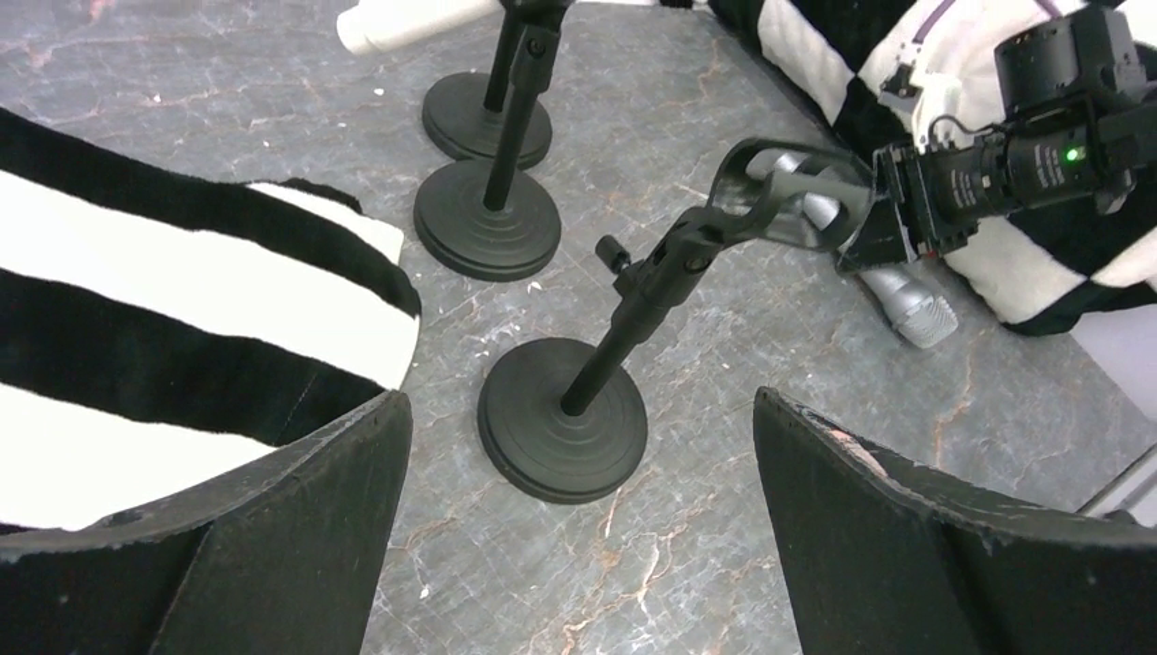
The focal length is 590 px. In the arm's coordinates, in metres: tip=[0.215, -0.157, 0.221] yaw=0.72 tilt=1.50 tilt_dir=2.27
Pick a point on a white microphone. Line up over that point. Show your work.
White microphone: at (384, 26)
Going straight down, the gripper lands at: (460, 583)
Offset right in the picture ≈ -0.095 m
Offset up in the picture ≈ 0.266 m
Picture right, in the arm's axes = (cos(yaw), sin(yaw)) = (cos(0.72), sin(0.72)) = (0.752, 0.659)
Picture up, in the arm's axes = (-sin(yaw), cos(yaw)) = (-0.659, 0.752)
Move = offset right × picture right + offset up × picture up = -0.095 × (0.752, 0.659) + 0.266 × (-0.659, 0.752) = (-0.247, 0.137) m
New position = tip + move = (0.215, -0.157) + (-0.247, 0.137) = (-0.032, -0.020) m
Distance to move = √((-0.247)² + 0.137²) = 0.282 m
Lined up before the move (within 0.02 m)? 0.282 ≥ 0.02, so no
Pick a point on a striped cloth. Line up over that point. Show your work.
Striped cloth: at (210, 307)
Going straight down, the gripper lands at: (460, 583)
Offset right in the picture ≈ -0.153 m
Offset up in the picture ≈ 0.121 m
Picture right, in the arm's axes = (cos(yaw), sin(yaw)) = (cos(0.72), sin(0.72)) = (0.752, 0.659)
Picture up, in the arm's axes = (-sin(yaw), cos(yaw)) = (-0.659, 0.752)
Move = offset right × picture right + offset up × picture up = -0.153 × (0.752, 0.659) + 0.121 × (-0.659, 0.752) = (-0.195, -0.010) m
New position = tip + move = (0.215, -0.157) + (-0.195, -0.010) = (0.020, -0.167) m
Distance to move = √((-0.195)² + (-0.010)²) = 0.195 m
Lined up before the move (within 0.02 m)? 0.195 ≥ 0.02, so no
